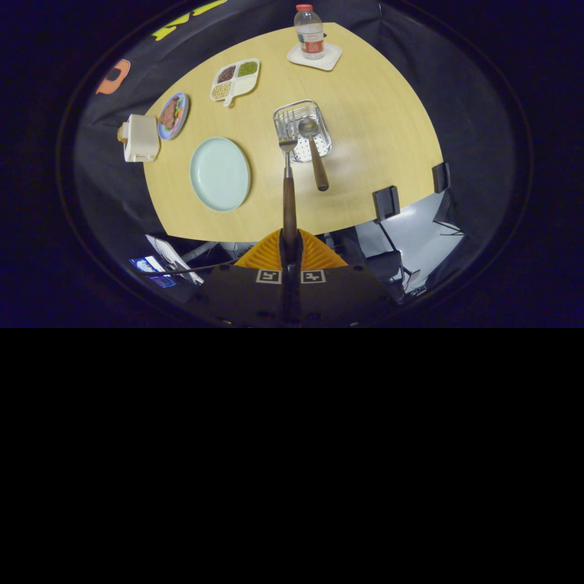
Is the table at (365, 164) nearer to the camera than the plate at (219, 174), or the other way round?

the table

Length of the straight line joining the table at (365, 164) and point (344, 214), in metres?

roughly 0.133m

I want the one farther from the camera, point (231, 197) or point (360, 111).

point (231, 197)

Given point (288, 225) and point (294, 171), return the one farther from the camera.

point (294, 171)

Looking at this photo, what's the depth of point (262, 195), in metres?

roughly 0.331m

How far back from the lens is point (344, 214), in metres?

roughly 0.294m

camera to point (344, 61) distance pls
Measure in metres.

roughly 0.282m

